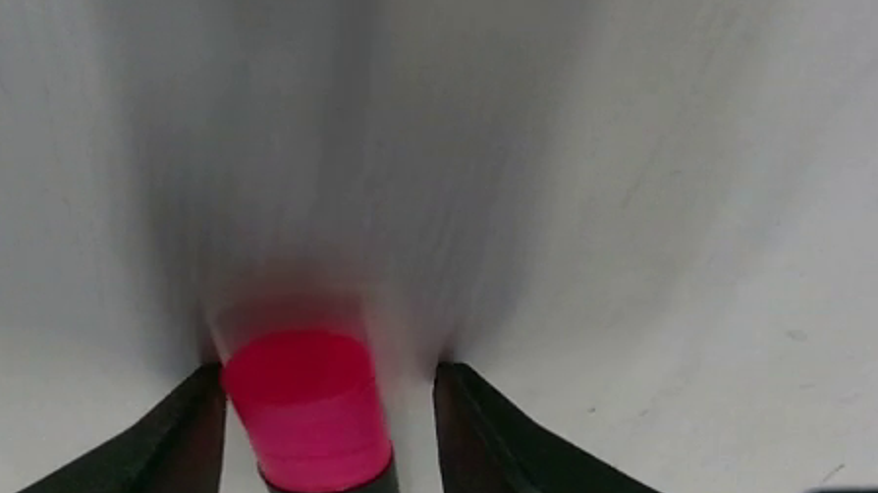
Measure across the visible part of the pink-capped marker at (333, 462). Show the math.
Actual size ~ 2.4 cm
Opposite edges: (266, 479), (391, 448)
Apparent size = sqrt((391 - 266)**2 + (479 - 448)**2) = 129 px
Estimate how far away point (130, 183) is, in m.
0.108
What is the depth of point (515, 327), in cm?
13.6
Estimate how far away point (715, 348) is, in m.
0.144
